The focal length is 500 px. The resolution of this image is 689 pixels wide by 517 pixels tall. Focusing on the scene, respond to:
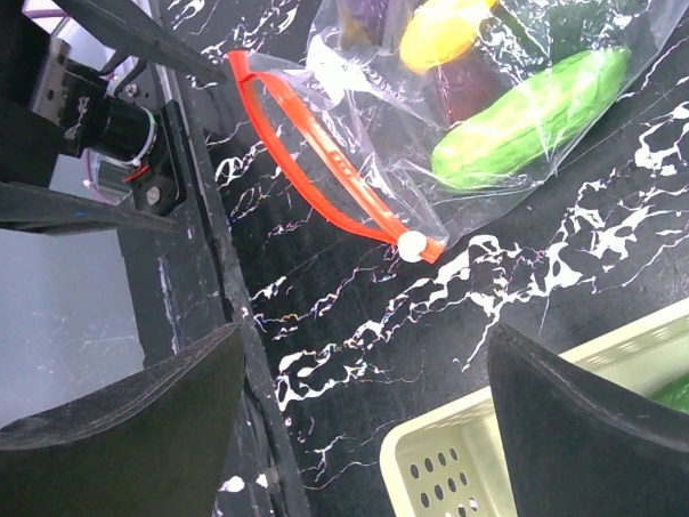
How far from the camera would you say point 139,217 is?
0.844 ft

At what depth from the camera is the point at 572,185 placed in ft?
0.98

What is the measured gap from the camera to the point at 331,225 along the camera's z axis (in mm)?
401

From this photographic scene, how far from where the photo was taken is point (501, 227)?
321mm

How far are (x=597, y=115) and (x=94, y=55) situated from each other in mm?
626

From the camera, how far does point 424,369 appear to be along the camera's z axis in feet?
1.10

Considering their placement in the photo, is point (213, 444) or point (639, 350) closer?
point (213, 444)

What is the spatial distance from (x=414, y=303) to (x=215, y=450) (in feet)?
0.80

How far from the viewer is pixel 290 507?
38.3cm

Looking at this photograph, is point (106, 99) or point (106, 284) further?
point (106, 284)

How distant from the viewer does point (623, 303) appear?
27.3 centimetres

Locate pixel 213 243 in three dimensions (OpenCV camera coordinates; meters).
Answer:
(-0.125, -0.014, 0.483)

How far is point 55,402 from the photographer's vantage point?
59.3cm

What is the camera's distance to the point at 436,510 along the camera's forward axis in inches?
9.93

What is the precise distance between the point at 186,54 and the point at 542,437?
0.796 feet

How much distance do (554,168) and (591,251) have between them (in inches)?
2.21

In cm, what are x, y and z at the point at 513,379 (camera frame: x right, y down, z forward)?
(4.2, 3.0, 11.8)

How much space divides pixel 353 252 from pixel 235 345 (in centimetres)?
25.1

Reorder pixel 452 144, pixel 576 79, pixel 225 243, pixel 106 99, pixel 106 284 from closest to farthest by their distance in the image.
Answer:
pixel 576 79 → pixel 452 144 → pixel 225 243 → pixel 106 99 → pixel 106 284

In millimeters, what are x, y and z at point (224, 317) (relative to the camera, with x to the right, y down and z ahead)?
(-109, 54, 457)

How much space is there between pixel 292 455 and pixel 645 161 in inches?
12.68

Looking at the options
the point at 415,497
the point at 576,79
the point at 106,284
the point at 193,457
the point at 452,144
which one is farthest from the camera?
the point at 106,284

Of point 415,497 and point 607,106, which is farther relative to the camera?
point 607,106
